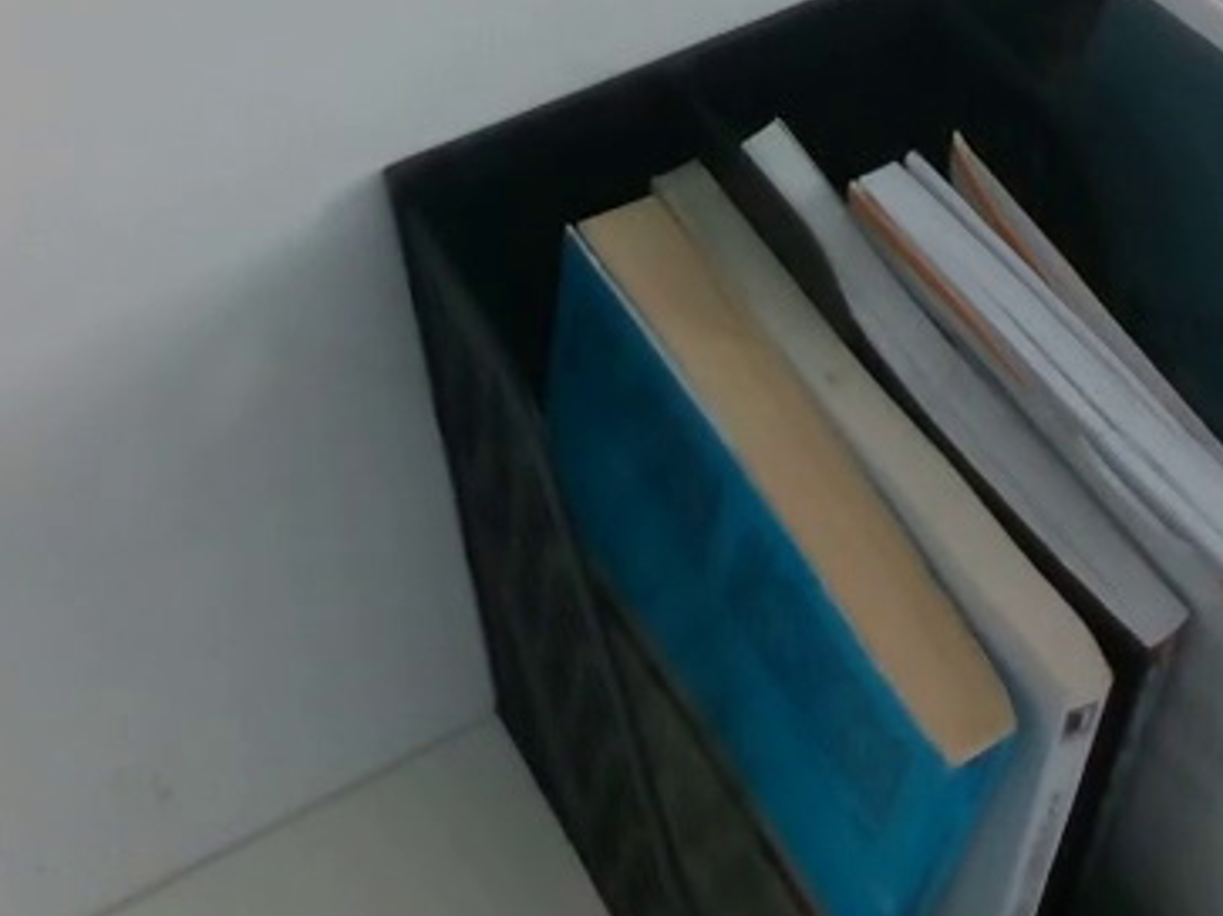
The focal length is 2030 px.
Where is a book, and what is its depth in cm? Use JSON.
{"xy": [756, 560], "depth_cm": 48.8}
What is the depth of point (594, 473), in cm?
57.1
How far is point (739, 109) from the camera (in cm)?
54.7
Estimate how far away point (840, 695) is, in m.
0.475
